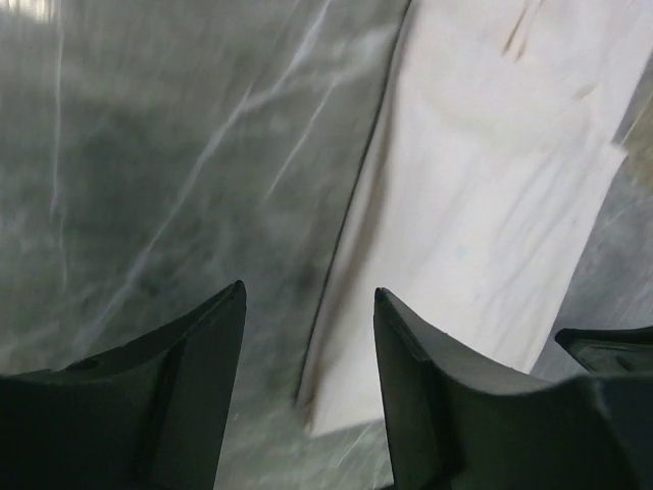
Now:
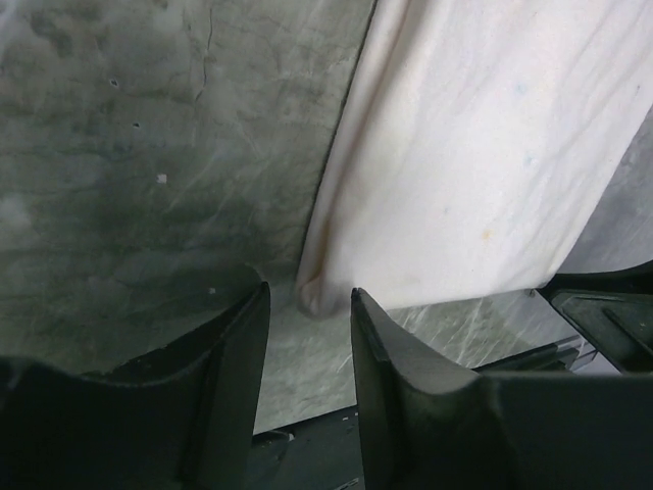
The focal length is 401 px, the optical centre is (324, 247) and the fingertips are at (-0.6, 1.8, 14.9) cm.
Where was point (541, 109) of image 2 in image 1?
[481, 261]
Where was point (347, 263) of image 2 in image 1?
[331, 395]
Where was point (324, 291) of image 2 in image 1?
[316, 414]
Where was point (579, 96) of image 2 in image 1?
[514, 244]
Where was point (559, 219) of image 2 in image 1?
[522, 329]
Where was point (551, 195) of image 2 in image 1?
[507, 315]
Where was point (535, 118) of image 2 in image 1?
[478, 267]
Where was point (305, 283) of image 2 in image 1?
[302, 407]
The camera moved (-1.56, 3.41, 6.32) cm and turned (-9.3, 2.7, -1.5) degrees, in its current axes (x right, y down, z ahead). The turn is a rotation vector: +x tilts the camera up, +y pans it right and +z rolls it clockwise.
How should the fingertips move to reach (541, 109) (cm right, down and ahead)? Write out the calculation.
In image 1: (481, 261)
Lens distortion: small
Corrected for the turn = (481, 261) rotated by (9.3, -2.7, 1.5) degrees = (461, 200)
Parallax in y = 200 - 109 = 91 px
Pixels from centre = 200 - 247 = -47 px
Depth = (focal length * move down - pixels from centre * move ahead) / parallax = (401 * 3.41 - (-47) * 6.32) / 91 = (1367.41 - (-297.04)) / 91 = 1664.45 / 91 = 18.3 cm
Right of the camera: about 10.0 cm
Down from the camera: about -6.4 cm
From the fingertips = (right, down, depth) - fingertips = (10.0, -6.4, 18.3) - (-0.6, 1.8, 14.9) = (10.6, -8.2, 3.4) cm
Would the fingertips close on that exact spot? no
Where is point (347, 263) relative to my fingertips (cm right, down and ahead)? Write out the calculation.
In image 1: (331, 395)
Lens distortion: small
Corrected for the turn = (331, 395) rotated by (9.3, -2.7, 1.5) degrees = (309, 325)
Parallax in y = 325 - 263 = 62 px
Pixels from centre = 325 - 247 = 78 px
Depth = (focal length * move down - pixels from centre * move ahead) / parallax = (401 * 3.41 - 78 * 6.32) / 62 = (1367.41 - 492.96) / 62 = 874.45 / 62 = 14.1 cm
Right of the camera = (x - centre x) * depth / focal length = (347 - 324) * 14.1 / 401 = 0.8 cm
Down from the camera = (y - centre y) * depth / focal length = (263 - 247) * 14.1 / 401 = 0.6 cm
From the fingertips = (right, down, depth) - fingertips = (0.8, 0.6, 14.1) - (-0.6, 1.8, 14.9) = (1.4, -1.2, -0.8) cm
Would the fingertips close on that exact spot? maybe
